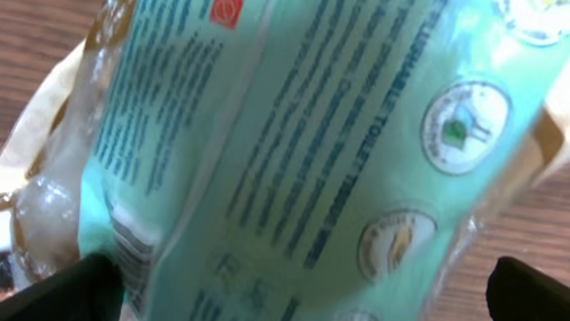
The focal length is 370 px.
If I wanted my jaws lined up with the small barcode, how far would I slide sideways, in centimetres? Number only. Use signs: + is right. -3
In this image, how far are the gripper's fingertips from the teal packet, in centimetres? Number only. 6
